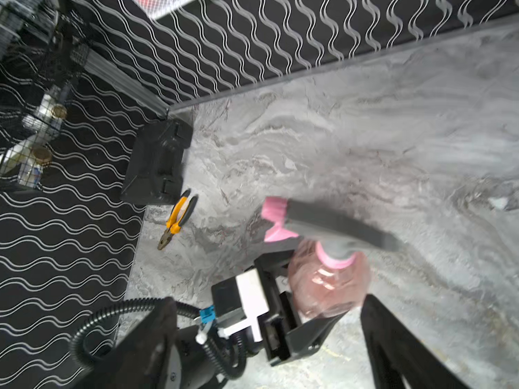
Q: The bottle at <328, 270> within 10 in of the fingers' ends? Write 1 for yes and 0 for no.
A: 1
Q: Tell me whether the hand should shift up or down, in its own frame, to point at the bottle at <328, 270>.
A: down
